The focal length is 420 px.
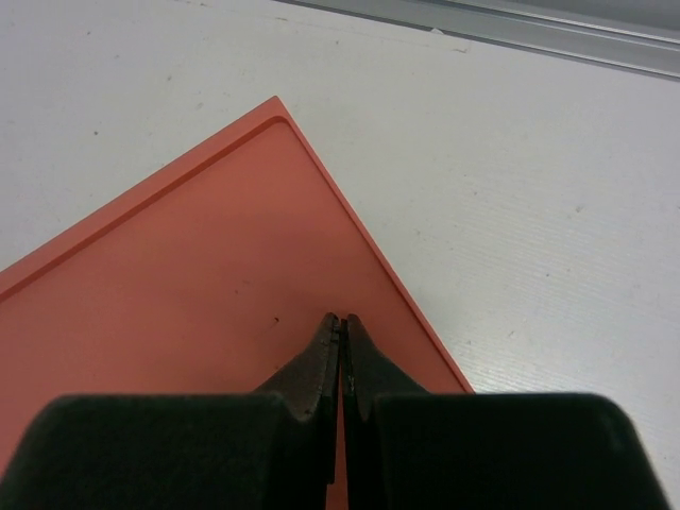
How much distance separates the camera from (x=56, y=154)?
1.194 ft

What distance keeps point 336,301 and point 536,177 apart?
21.8cm

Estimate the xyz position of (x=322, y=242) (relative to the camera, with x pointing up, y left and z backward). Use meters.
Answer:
(0.006, 0.008, -0.156)

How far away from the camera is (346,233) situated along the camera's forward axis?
6.11 inches

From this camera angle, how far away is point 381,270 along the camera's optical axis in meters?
0.150

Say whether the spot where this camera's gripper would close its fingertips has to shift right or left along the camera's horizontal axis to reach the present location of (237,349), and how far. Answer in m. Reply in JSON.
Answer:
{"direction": "left", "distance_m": 0.037}

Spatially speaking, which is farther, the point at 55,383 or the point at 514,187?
the point at 514,187

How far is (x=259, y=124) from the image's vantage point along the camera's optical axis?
165mm

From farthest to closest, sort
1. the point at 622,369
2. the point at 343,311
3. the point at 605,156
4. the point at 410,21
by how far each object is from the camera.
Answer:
the point at 410,21, the point at 605,156, the point at 622,369, the point at 343,311

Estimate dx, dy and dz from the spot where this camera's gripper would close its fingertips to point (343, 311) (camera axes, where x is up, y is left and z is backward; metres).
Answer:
(0.004, -0.001, 0.000)

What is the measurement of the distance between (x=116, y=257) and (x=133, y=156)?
223mm

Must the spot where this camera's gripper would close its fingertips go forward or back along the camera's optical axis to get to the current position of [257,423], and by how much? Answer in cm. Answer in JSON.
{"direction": "back", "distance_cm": 11.5}

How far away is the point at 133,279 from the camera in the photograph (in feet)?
0.537

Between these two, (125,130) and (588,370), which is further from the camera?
(125,130)

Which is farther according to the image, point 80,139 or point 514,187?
point 80,139

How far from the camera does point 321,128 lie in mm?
332

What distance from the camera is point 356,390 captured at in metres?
0.081

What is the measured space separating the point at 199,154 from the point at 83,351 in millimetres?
89

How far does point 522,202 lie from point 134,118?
0.327 meters

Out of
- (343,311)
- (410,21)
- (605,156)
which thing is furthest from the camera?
(410,21)

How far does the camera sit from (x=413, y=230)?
30.4 cm

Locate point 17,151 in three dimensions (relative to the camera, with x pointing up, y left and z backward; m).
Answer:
(0.096, 0.294, -0.371)

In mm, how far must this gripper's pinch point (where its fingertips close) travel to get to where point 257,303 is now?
32

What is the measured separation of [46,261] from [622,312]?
322mm

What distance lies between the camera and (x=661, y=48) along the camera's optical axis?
30.9 centimetres

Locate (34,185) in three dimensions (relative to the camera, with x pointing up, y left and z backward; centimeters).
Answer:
(6.3, 27.1, -36.0)

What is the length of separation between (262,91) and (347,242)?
24.4 cm
